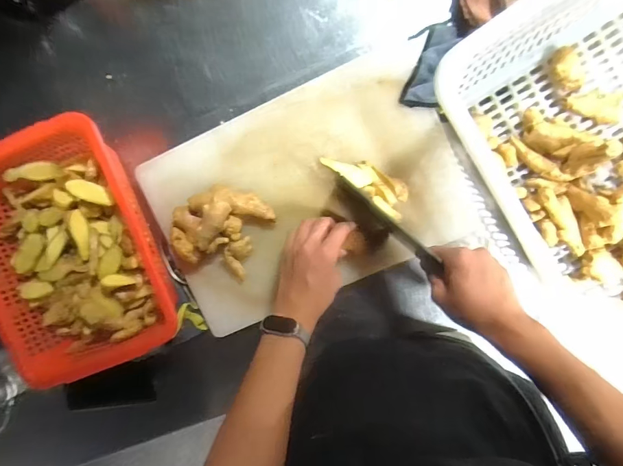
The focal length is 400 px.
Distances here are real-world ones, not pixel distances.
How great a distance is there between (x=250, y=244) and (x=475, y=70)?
38.6cm

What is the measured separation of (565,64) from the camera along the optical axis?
0.535 metres

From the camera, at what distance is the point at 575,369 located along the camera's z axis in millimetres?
373

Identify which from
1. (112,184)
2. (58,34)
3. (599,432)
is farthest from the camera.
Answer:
(58,34)

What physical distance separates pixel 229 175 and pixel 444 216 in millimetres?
327

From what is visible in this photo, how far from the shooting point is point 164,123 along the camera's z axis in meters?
0.631

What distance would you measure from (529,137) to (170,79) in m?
0.541

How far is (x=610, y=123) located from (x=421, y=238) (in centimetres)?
30.6

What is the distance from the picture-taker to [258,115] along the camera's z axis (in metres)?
0.589

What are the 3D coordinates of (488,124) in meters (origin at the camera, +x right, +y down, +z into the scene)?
(0.249, -0.153, 0.556)

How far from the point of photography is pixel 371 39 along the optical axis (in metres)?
0.578

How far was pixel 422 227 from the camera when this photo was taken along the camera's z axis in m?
0.587

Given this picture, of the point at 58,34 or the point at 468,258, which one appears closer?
the point at 468,258

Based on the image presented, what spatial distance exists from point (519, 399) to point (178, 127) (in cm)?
60.0

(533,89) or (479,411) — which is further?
(533,89)

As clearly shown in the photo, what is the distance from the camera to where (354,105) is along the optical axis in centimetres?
57.3

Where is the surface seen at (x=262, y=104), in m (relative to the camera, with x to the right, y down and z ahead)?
(-0.073, -0.193, 0.592)

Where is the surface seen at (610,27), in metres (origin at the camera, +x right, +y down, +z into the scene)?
(0.412, -0.285, 0.546)

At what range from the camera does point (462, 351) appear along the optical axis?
1.724ft

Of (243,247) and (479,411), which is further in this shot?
(243,247)

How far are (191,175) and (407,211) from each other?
32.8 cm

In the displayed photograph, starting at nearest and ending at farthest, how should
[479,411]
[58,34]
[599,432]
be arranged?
[599,432] < [479,411] < [58,34]

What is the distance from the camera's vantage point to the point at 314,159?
1.925 ft
